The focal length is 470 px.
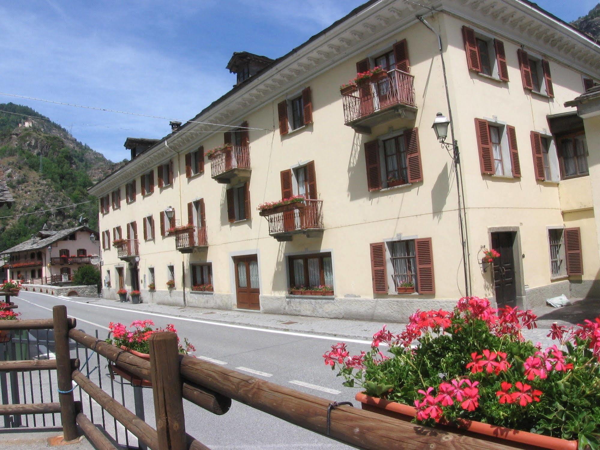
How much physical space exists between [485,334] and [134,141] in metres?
32.1

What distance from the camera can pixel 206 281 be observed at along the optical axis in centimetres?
2344

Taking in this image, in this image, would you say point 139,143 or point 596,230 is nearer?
point 596,230

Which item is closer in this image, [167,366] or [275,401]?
[275,401]

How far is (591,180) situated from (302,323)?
29.1 ft

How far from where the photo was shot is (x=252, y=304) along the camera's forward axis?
19.7 meters

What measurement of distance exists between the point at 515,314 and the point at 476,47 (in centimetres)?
1238

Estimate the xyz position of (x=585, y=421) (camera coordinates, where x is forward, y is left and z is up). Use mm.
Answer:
(1725, -1050, -725)

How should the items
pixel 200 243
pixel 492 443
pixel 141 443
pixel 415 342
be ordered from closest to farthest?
pixel 492 443
pixel 141 443
pixel 415 342
pixel 200 243

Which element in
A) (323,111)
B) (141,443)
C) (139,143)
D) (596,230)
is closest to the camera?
(141,443)

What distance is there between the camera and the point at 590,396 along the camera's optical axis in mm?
1827

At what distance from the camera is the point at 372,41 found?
1409 centimetres

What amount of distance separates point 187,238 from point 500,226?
1510 centimetres

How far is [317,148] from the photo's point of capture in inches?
637

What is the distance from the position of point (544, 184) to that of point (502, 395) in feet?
48.5

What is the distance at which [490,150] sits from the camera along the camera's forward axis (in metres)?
13.0

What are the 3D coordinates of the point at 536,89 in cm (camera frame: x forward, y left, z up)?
(1555, -785, 452)

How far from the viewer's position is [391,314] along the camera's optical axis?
13578mm

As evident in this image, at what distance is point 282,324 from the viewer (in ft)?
48.7

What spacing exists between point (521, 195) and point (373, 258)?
4709mm

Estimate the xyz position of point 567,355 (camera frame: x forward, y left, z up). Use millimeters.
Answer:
(2117, -1209, -590)

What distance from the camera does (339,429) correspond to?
1.82m

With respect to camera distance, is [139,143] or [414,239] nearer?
[414,239]
